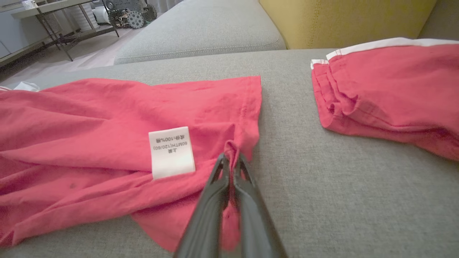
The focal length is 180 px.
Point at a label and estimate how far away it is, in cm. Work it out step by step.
Pixel: (172, 152)
Opposite edges: (167, 130), (174, 175)
Span in the image = √((174 - 167)² + (175 - 130)²) = 46 px
Actual span ≈ 3.0 cm
Depth = focal length · actual span / span in the image = 180 · 3.0 / 46 = 11.7 cm
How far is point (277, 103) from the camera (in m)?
0.201
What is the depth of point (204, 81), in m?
0.223
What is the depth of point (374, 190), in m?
0.129
